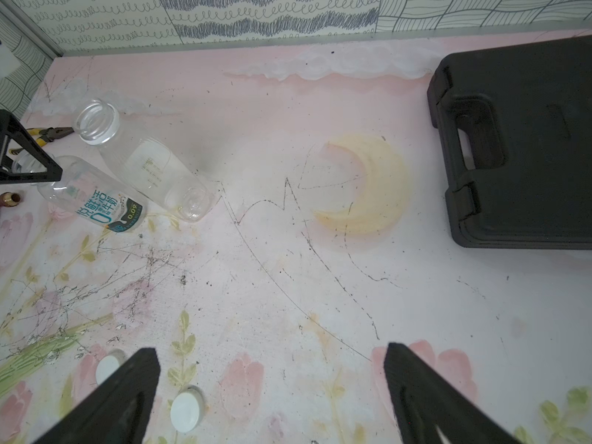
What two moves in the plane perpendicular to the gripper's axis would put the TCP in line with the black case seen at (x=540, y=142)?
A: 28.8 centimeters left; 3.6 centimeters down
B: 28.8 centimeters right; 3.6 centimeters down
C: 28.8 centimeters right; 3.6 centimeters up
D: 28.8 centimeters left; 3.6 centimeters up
C: 28.8 centimeters right; 3.6 centimeters up

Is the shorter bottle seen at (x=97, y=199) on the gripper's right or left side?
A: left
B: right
A: left

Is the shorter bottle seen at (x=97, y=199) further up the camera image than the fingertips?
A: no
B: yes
B: yes

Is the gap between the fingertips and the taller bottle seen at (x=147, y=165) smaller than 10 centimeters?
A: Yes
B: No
B: No

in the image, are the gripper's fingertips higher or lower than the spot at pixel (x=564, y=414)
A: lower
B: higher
B: higher

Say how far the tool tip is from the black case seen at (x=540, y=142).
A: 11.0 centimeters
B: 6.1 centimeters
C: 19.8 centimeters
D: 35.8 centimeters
D: 35.8 centimeters

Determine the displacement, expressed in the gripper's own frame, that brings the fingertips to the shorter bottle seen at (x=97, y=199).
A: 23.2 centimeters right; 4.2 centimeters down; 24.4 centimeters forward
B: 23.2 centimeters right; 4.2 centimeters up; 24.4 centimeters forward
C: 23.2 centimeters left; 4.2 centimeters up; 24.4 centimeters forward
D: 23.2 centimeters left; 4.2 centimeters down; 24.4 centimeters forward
D: 23.2 centimeters left; 4.2 centimeters down; 24.4 centimeters forward

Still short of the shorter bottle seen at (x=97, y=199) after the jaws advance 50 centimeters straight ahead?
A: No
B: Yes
A: No

